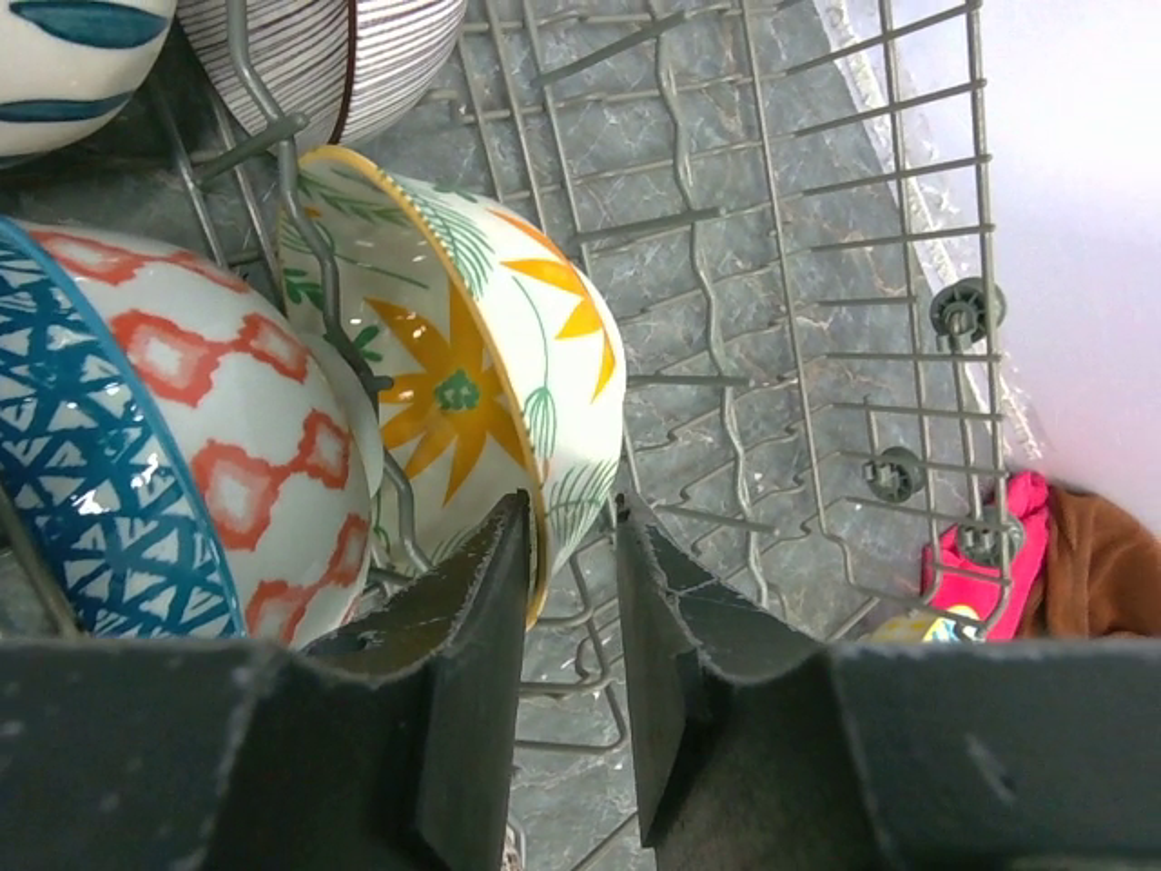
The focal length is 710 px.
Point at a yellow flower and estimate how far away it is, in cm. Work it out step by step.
Pixel: (458, 407)
Endpoints: (411, 311), (463, 481)
Span in the image = √((463 − 411)² + (481 − 311)²) = 178 px
Physical span ≈ 5.4 cm
Distance from the camera = focal length × physical span ÷ span in the image = 710 × 5.4 ÷ 178 = 21.5 cm
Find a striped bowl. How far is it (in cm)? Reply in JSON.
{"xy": [352, 64], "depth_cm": 12.8}
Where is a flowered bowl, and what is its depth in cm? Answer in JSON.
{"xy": [494, 336], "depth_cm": 12.2}
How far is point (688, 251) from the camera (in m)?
0.327
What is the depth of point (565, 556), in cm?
15.1
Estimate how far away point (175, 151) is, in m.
0.194
